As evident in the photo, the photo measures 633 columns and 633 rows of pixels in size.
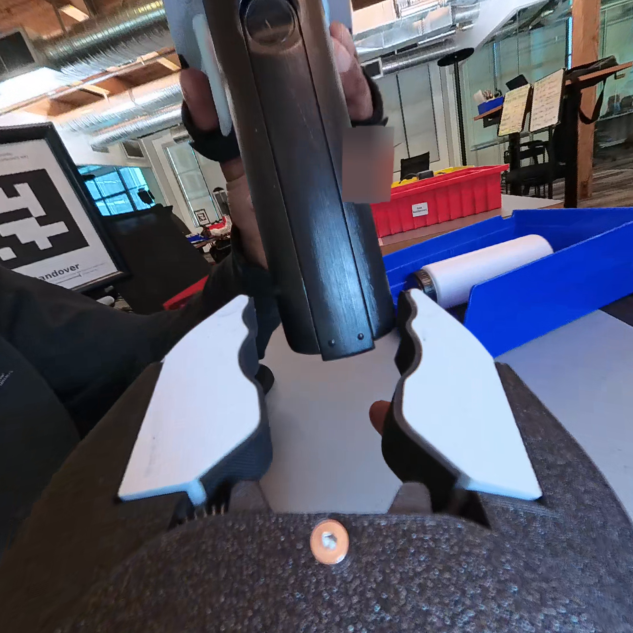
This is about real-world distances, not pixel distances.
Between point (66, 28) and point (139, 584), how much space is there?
482.0 cm

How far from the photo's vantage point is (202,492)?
0.063 m

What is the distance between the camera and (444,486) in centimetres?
6.3

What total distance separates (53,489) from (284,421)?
30.7 centimetres

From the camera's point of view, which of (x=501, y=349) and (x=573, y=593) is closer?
(x=573, y=593)

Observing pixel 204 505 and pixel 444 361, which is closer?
pixel 204 505

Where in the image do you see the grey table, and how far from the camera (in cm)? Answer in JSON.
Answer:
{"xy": [630, 410], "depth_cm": 24.7}

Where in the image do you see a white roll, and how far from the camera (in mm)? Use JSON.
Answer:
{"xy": [485, 265], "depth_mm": 450}

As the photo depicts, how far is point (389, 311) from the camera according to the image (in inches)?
5.12

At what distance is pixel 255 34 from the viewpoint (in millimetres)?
115

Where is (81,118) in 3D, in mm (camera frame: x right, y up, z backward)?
(-3623, 3068, -5149)

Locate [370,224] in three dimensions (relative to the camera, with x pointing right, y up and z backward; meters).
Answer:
(0.022, 0.036, -0.126)

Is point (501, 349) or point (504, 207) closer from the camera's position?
point (501, 349)

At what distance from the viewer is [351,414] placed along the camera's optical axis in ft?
1.104

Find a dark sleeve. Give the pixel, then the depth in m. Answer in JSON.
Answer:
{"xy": [51, 327], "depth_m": 0.338}

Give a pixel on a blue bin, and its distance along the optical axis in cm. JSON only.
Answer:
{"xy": [568, 282], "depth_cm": 34.1}

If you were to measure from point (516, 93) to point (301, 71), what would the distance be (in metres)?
3.316

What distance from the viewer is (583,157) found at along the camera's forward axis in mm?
3441

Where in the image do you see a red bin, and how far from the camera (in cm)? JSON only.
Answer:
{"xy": [444, 195], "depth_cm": 80.8}

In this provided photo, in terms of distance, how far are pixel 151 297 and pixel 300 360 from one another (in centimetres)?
70.3

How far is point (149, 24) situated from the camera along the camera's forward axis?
3.037 meters

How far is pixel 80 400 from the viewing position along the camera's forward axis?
34.9cm
